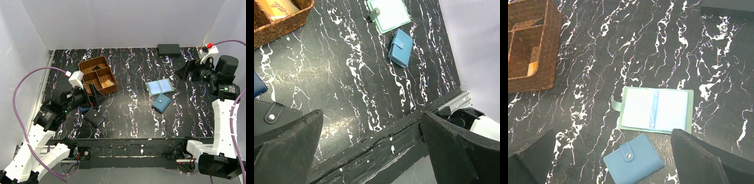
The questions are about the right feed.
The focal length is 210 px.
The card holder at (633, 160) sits two hundred ninety-four millimetres from the gripper's fingertips.
